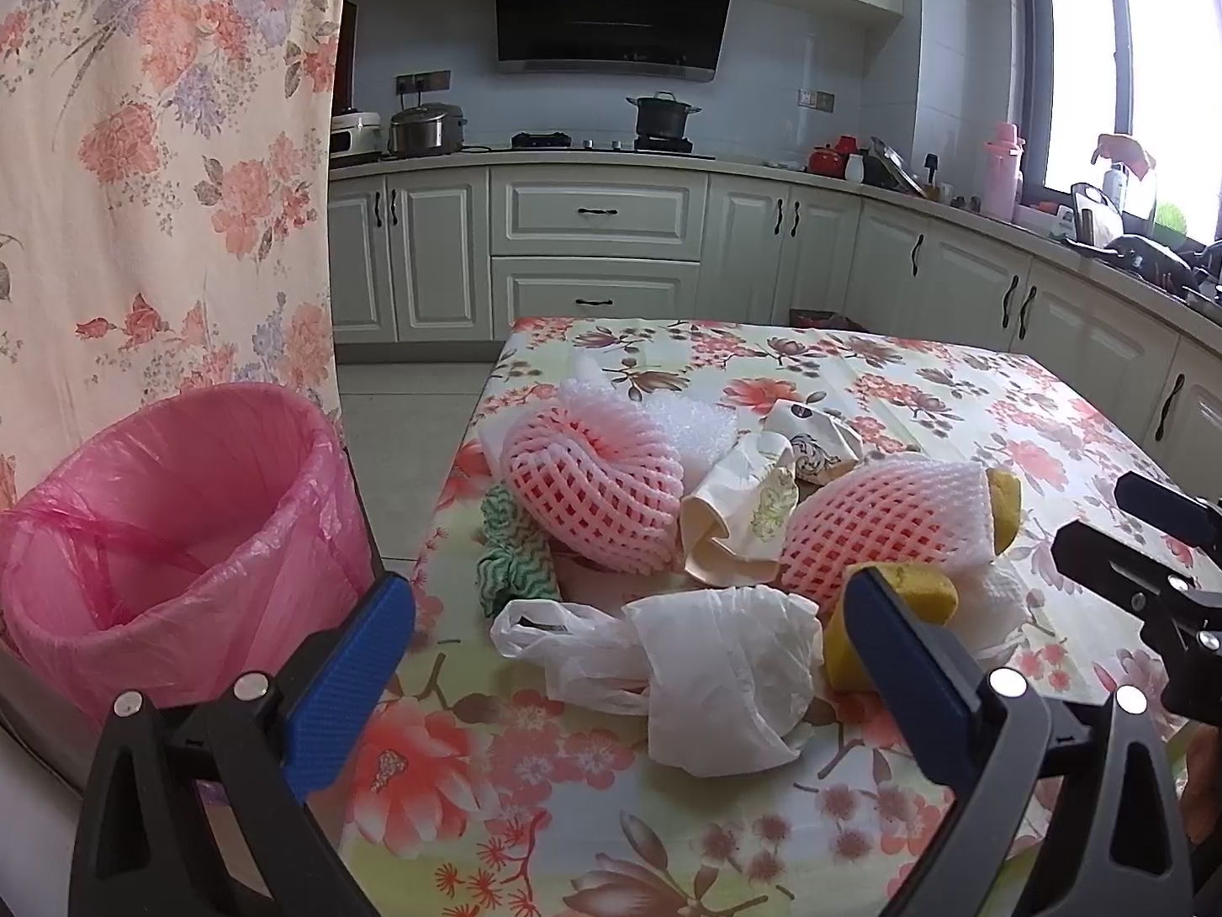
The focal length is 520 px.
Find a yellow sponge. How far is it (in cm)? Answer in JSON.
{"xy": [1003, 486], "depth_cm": 24.2}
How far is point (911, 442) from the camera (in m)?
0.413
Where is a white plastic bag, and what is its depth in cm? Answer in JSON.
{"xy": [718, 669], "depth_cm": 16.9}
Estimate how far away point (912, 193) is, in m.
1.411
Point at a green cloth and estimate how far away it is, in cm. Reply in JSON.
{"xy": [517, 562], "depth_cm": 24.0}
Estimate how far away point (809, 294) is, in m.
1.824
